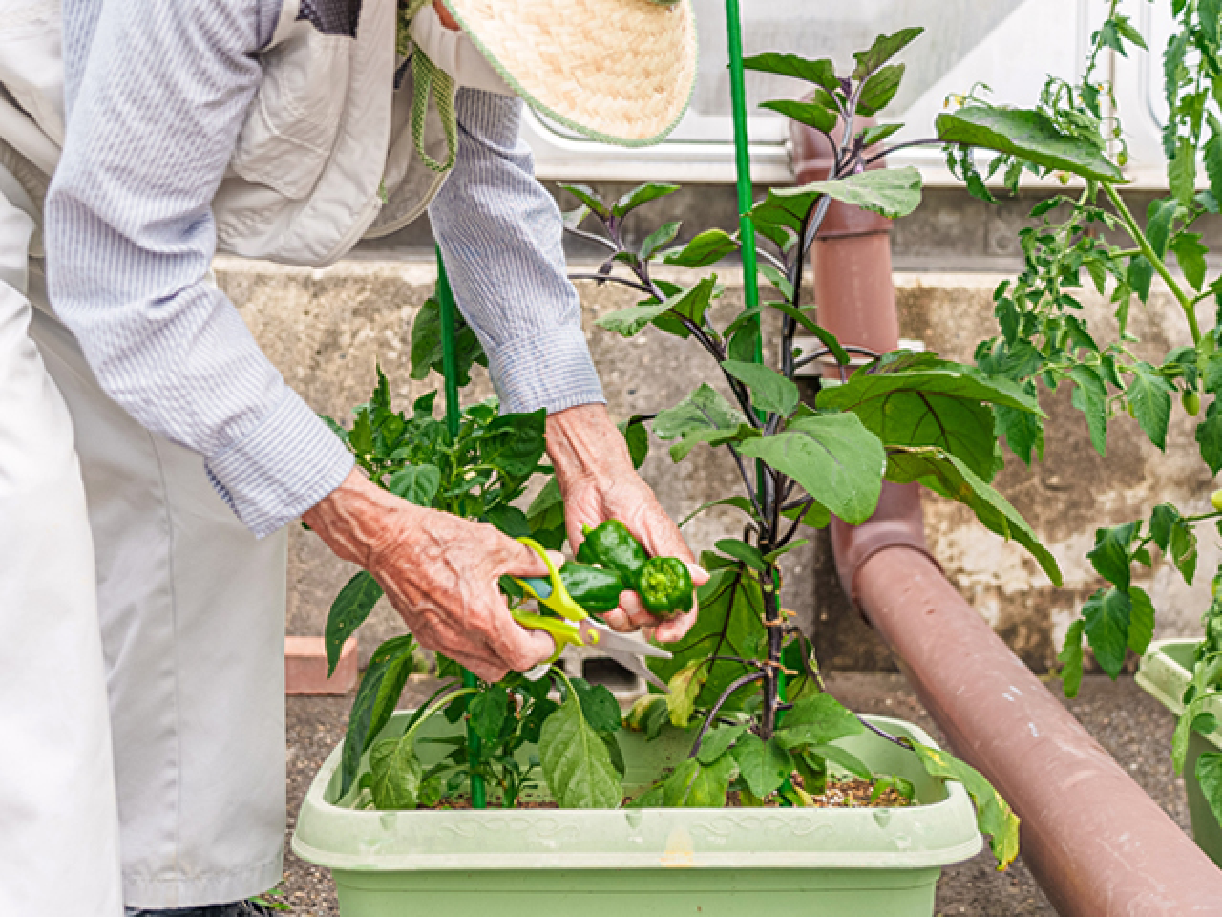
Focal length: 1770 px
- the green garden stake at x=453, y=425 distance from viewpoint: 1.72 m
- the planter rim at x=636, y=835 max extent: 0.58 m
- measured distance the green garden stake at x=453, y=425 to the striped shirt sleeve at x=512, y=264: 0.17 m
- the pruning shears len: 0.16 m
